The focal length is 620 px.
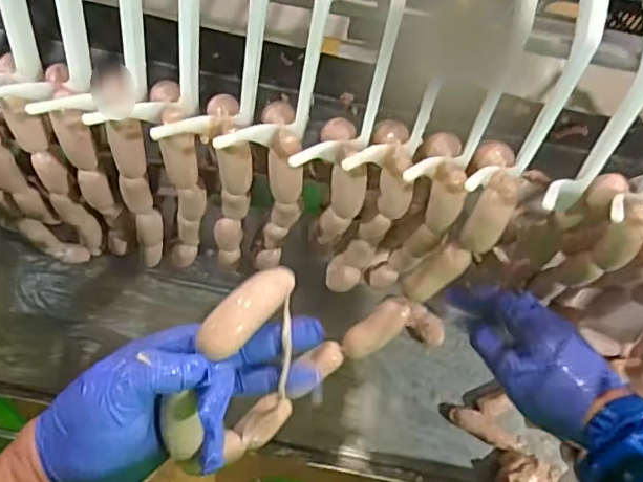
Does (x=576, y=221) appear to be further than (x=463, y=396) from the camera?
No

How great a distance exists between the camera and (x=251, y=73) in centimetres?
38.7

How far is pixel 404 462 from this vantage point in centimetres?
65.4

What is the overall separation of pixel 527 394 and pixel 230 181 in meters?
0.269

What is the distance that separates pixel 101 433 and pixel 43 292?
15.74 inches

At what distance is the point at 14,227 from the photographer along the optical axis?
0.583m

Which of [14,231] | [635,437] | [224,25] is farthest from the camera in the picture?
[224,25]

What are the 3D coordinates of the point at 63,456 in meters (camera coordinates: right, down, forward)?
(-0.133, 0.111, 0.311)

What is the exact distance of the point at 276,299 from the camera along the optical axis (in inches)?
13.52

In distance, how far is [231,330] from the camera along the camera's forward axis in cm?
32.9

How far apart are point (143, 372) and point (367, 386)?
0.394 metres

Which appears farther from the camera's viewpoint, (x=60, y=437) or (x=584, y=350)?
(x=584, y=350)

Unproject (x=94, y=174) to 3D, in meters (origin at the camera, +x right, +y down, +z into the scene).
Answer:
(-0.174, -0.051, 0.464)

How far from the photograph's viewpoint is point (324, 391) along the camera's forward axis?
0.658 m

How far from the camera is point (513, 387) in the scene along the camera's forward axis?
18.62 inches

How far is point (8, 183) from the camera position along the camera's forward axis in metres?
0.482

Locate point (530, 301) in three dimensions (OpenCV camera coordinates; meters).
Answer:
(0.169, 0.049, 0.513)

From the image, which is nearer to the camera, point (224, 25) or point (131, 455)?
point (131, 455)

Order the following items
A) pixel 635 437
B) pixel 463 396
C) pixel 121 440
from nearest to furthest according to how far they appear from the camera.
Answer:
1. pixel 121 440
2. pixel 635 437
3. pixel 463 396

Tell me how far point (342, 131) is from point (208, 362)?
0.180 m

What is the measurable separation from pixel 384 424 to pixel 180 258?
0.279 metres

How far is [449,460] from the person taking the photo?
25.70 inches

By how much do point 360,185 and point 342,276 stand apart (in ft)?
0.546
